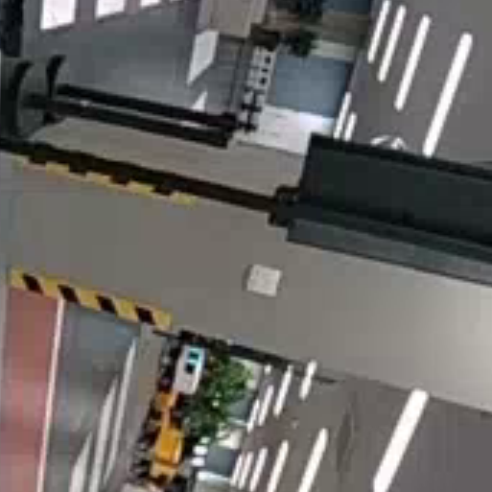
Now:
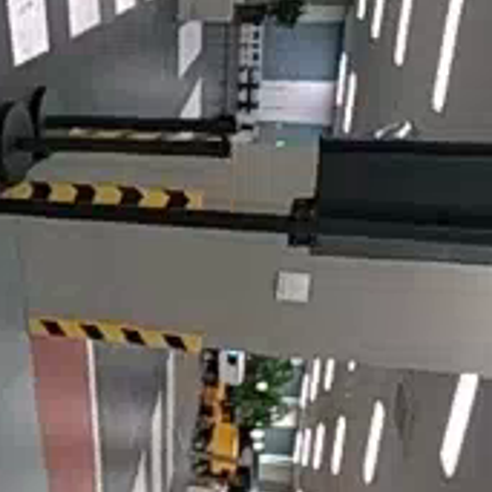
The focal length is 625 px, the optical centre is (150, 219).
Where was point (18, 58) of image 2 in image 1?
[45, 24]
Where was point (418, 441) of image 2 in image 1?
[354, 470]
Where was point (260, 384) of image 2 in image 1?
[212, 401]
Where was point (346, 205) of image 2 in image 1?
[326, 198]
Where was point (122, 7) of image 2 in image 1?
[146, 1]
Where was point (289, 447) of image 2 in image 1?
[228, 468]
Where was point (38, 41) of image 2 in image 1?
[66, 12]
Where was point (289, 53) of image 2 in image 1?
[296, 83]
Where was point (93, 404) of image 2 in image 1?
[52, 369]
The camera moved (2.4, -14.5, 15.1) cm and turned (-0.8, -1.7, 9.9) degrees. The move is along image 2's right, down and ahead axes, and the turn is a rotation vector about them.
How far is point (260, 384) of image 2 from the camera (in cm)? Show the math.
Match in image 1: (212, 401)
Lens distortion: small
With the camera's turn undone = (212, 401) rotated by (0.8, 1.7, -9.9) degrees = (260, 377)
Shift in y = 377 - 384 = -7 px, too small to triangulate
Depth by eye: about 992.8 cm
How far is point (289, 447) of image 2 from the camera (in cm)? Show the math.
Match in image 1: (228, 468)
Lens distortion: small
With the camera's turn undone = (228, 468) rotated by (0.8, 1.7, -9.9) degrees = (287, 441)
Shift in y = 441 - 447 = -6 px, too small to triangulate
Depth by eye: about 1077.6 cm
